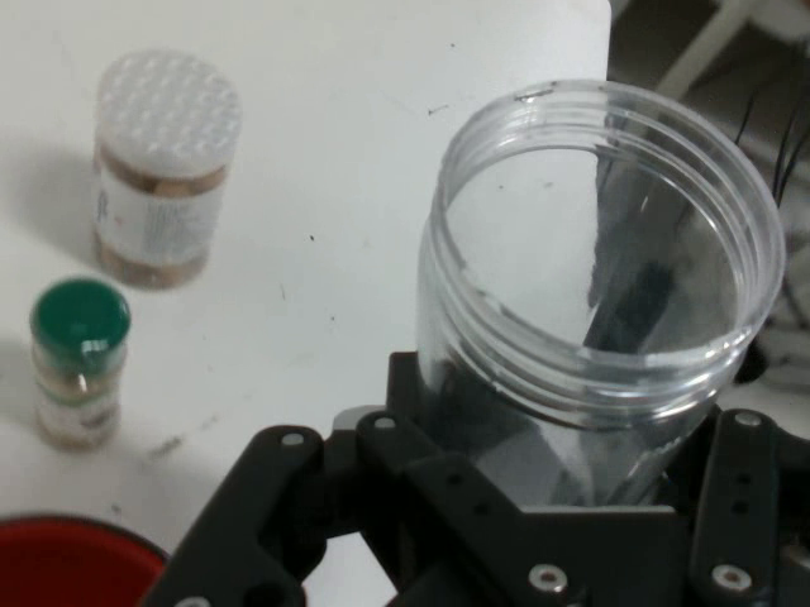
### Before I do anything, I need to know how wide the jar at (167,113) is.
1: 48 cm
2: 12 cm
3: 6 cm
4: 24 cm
3

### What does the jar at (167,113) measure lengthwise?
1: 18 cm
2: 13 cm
2

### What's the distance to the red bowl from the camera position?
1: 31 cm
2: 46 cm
1

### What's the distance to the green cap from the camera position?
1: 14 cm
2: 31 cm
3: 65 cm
2

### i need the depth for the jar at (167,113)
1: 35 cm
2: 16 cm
1

